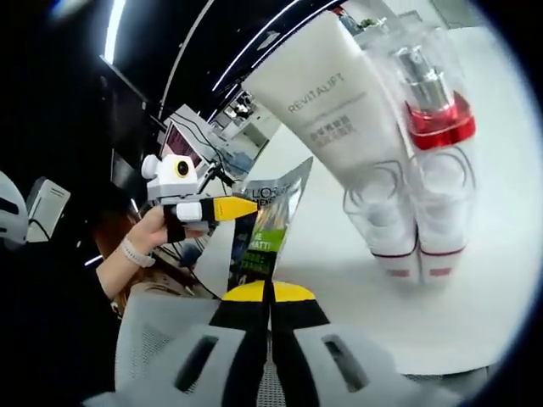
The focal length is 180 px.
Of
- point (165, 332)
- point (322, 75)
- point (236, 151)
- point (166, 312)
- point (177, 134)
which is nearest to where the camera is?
point (322, 75)

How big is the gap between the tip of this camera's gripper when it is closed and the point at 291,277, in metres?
0.104

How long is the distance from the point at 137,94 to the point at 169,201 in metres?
0.419

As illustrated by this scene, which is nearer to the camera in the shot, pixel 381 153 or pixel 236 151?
pixel 381 153

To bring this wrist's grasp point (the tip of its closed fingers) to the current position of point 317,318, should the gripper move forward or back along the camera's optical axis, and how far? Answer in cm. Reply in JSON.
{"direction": "back", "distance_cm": 6.3}

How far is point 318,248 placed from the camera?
0.722 feet

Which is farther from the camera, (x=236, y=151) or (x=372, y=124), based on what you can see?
(x=236, y=151)

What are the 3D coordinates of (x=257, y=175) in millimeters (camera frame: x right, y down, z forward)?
(-42, -91, 596)

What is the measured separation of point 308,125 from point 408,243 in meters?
0.075

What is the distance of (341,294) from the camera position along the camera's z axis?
0.510 feet

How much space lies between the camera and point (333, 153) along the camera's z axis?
3.32 inches

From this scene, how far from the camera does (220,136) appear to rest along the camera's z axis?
143.18 inches

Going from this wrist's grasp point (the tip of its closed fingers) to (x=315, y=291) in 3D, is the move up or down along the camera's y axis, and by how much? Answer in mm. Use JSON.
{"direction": "down", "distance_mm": 45}

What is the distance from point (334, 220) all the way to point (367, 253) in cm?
7.4

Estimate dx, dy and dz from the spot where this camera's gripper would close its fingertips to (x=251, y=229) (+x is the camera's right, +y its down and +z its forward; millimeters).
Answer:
(-30, -28, 56)

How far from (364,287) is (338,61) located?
0.584 ft

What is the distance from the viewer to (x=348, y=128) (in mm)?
71

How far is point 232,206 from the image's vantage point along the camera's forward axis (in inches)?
7.56

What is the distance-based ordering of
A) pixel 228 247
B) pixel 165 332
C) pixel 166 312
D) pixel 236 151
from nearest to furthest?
pixel 165 332, pixel 166 312, pixel 228 247, pixel 236 151

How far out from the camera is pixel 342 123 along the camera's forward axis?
0.070m

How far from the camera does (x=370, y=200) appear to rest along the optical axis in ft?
0.208

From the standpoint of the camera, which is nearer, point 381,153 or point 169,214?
point 381,153

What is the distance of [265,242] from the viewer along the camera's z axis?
15.1 centimetres

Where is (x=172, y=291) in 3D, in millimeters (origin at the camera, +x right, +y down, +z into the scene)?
(-332, 302, 491)

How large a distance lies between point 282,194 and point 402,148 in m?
0.121

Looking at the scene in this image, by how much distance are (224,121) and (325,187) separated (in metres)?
5.668

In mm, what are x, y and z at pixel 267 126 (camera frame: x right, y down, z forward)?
(-38, -1311, 2883)
